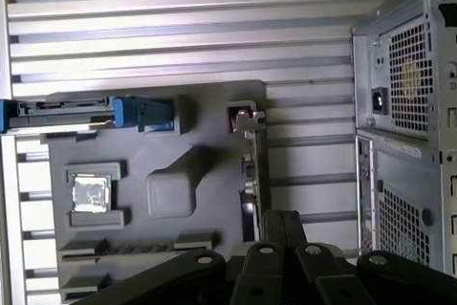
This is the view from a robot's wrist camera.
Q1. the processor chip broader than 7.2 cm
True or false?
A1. False.

